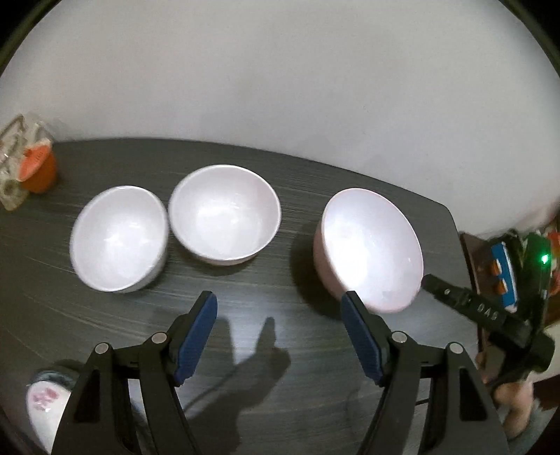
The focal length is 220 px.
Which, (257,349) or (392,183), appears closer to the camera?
(257,349)

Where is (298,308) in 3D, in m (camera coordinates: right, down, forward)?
(0.022, 0.076, 0.231)

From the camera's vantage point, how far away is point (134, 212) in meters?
0.183

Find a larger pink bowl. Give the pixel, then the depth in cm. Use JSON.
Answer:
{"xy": [371, 245], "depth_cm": 24.6}

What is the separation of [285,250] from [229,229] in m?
0.070

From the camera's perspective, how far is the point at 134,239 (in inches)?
7.66

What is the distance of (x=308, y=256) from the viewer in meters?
0.265

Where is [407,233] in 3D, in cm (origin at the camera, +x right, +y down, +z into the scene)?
(15.6, -0.7, 22.9)

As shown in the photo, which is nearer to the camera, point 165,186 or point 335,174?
point 165,186

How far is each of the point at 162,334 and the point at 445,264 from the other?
477 millimetres

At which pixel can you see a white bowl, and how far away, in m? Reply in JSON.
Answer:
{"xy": [119, 238], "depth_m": 0.185}

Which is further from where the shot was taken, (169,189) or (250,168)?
(250,168)

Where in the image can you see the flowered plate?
[42, 402]

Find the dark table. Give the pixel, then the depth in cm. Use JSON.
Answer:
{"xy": [105, 315], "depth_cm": 16.4}

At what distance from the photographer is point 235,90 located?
225 millimetres

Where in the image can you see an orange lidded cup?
[38,167]

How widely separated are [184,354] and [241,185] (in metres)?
0.173

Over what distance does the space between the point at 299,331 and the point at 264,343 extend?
41 mm

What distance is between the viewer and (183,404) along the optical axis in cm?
15.1

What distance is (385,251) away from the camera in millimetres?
245

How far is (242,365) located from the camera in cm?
18.8

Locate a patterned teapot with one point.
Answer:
(14, 164)

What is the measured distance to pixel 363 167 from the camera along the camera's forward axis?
346 mm
